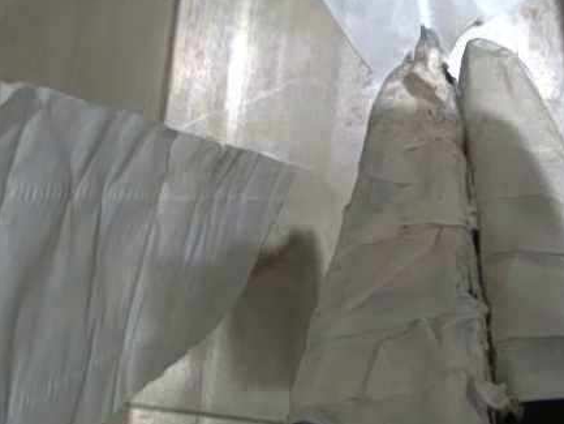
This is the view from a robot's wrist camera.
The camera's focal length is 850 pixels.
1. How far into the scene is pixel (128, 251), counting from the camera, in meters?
0.280
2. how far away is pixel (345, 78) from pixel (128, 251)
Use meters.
0.386
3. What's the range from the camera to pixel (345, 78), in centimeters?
63.6
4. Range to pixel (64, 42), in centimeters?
46.2
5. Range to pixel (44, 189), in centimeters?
20.1
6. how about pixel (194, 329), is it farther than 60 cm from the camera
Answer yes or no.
no
